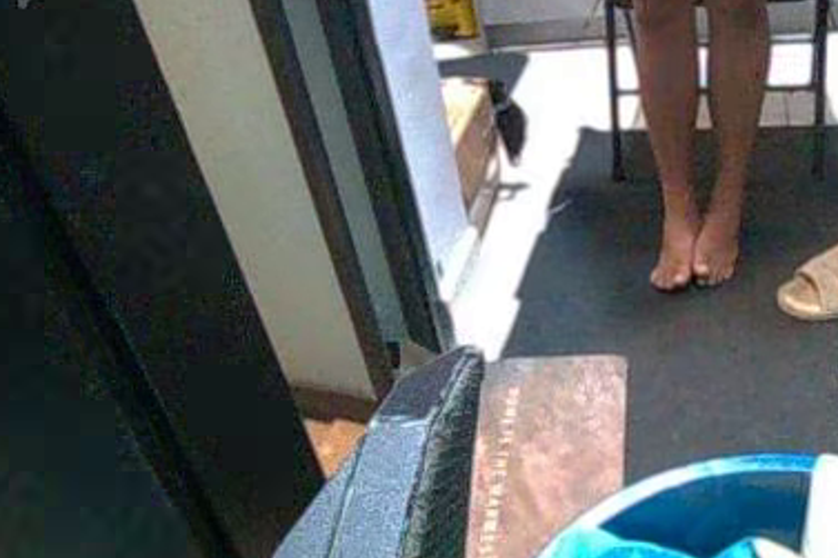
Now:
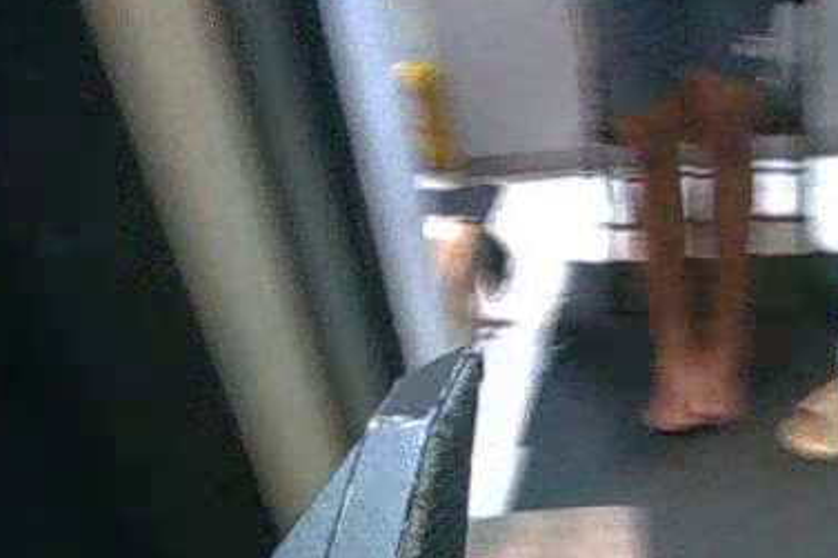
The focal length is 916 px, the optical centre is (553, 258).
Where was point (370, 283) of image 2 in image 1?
[372, 133]
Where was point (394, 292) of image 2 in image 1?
[396, 143]
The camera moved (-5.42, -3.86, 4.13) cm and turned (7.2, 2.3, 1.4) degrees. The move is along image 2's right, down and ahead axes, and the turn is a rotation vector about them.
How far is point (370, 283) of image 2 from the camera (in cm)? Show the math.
In image 1: (372, 133)
Lens distortion: small
Without the rotation = (372, 133) rotated by (-7.2, -2.3, -1.4) degrees = (334, 253)
Parallax in x = 334 - 370 = -36 px
Pixels from centre = 334 - 553 = -219 px
Depth = (focal length * move right - pixels from centre * move ahead) / parallax = (916 * (-5.42) - (-219) * 4.13) / (-36) = (-4964.72 - (-904.47)) / (-36) = -4060.25 / (-36) = 112.8 cm
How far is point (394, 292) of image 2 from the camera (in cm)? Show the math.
In image 1: (396, 143)
Lens distortion: small
Without the rotation = (396, 143) rotated by (-7.2, -2.3, -1.4) degrees = (358, 263)
Parallax in x = 358 - 394 = -36 px
Pixels from centre = 358 - 553 = -195 px
Depth = (focal length * move right - pixels from centre * move ahead) / parallax = (916 * (-5.42) - (-195) * 4.13) / (-36) = (-4964.72 - (-805.35)) / (-36) = -4159.37 / (-36) = 115.5 cm
